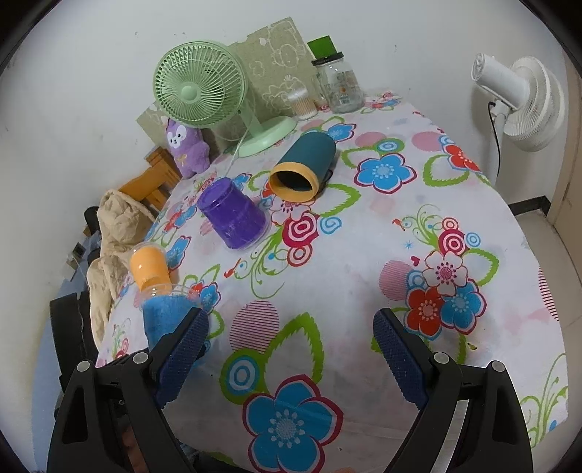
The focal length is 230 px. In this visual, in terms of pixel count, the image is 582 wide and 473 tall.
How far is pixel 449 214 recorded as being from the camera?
0.601 ft

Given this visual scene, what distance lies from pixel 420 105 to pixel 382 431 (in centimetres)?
73.3

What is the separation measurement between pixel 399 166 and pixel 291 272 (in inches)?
7.54

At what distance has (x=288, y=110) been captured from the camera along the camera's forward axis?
581mm

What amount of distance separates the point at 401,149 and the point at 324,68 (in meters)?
0.26

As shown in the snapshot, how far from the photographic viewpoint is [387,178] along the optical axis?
0.834 ft

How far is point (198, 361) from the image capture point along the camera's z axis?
0.20m

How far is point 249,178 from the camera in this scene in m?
0.43

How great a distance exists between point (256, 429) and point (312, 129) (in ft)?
1.69

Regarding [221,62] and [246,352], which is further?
[221,62]

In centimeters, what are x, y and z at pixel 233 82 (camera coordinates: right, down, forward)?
(-11.1, -30.5, 35.8)

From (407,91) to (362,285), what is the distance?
0.61 meters

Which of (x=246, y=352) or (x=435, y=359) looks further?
(x=246, y=352)

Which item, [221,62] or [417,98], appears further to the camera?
[417,98]

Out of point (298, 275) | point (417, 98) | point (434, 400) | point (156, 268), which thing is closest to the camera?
point (434, 400)

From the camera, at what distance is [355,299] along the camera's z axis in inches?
7.07

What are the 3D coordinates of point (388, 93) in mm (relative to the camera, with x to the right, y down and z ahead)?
(242, -360, 442)

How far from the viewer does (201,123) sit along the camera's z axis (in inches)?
17.43

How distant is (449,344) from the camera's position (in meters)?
0.12

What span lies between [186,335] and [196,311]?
0.02 meters

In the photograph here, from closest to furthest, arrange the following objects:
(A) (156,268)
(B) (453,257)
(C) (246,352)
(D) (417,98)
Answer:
(B) (453,257)
(C) (246,352)
(A) (156,268)
(D) (417,98)

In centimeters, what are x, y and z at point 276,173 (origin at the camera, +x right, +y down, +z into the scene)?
(-2.0, -8.6, 29.9)

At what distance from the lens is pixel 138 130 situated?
61.1 centimetres
